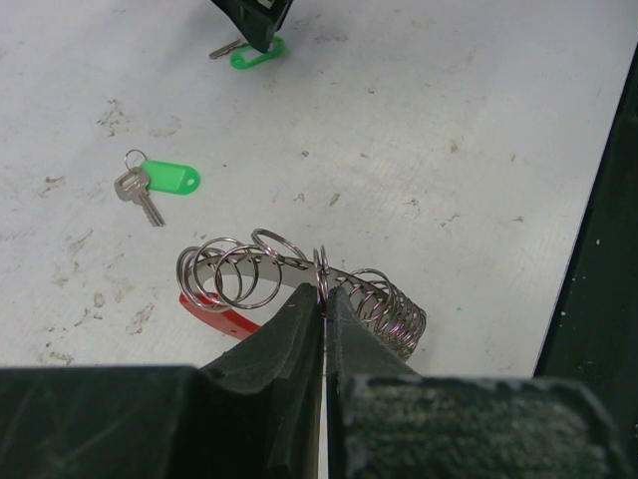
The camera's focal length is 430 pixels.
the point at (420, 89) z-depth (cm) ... 33.7
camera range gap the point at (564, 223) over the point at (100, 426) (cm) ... 24.8
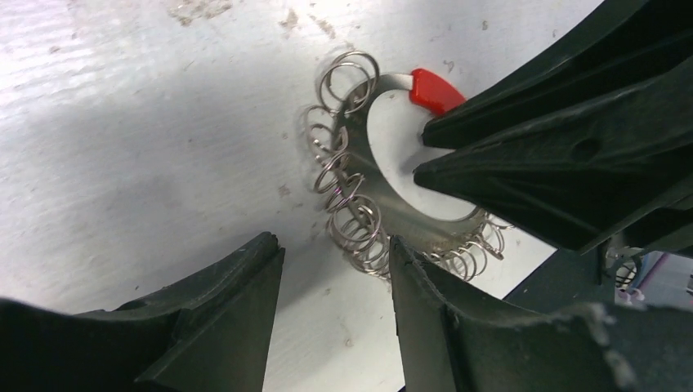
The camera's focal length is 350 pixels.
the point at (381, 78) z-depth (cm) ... 16.9
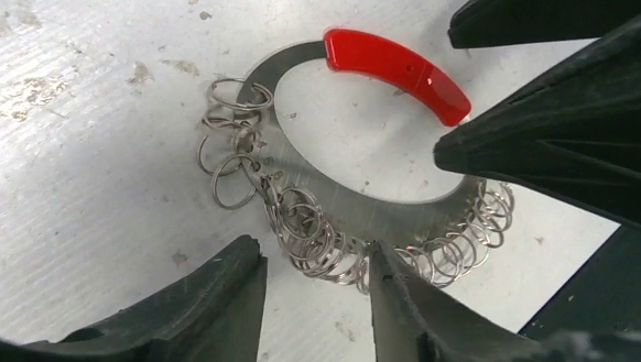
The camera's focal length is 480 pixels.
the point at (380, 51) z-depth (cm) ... 20.8
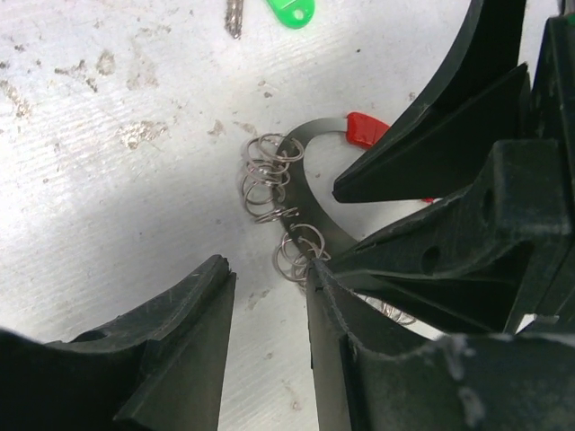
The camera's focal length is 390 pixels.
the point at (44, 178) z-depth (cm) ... 16.1
